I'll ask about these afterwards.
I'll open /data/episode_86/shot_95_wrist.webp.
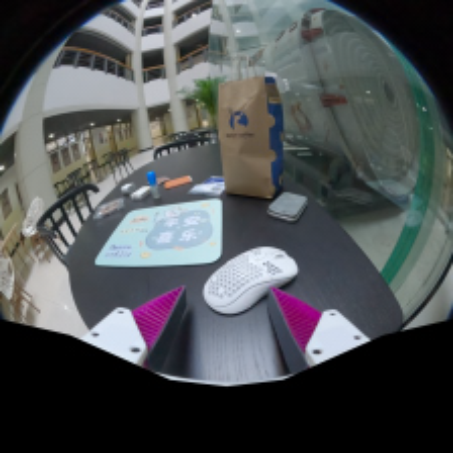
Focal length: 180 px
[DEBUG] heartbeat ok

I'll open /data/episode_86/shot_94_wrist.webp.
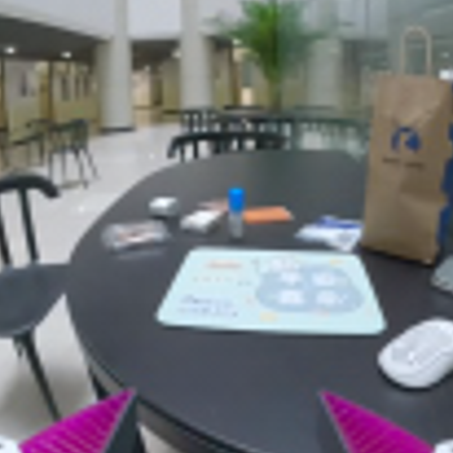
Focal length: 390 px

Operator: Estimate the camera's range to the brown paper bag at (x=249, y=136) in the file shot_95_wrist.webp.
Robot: Somewhere near 33.7 centimetres.
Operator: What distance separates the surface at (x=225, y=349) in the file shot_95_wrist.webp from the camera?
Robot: Looks like 15.0 centimetres.
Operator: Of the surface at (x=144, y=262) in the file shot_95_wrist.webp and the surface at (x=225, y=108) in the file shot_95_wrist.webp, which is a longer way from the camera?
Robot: The surface at (x=225, y=108) in the file shot_95_wrist.webp is the farther one.
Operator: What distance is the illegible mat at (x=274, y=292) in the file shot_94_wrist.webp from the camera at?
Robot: The camera is 47.9 centimetres from the illegible mat at (x=274, y=292) in the file shot_94_wrist.webp.
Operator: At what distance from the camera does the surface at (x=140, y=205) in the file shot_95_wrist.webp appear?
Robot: It's about 47.7 centimetres away.
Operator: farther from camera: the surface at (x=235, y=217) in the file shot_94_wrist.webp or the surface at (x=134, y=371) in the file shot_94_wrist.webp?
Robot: The surface at (x=235, y=217) in the file shot_94_wrist.webp is more distant.
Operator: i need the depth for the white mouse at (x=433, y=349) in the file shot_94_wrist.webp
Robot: 31.3 centimetres, roughly.
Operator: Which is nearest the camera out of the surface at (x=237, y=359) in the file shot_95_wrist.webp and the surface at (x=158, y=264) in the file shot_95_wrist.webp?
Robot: The surface at (x=237, y=359) in the file shot_95_wrist.webp is closer.
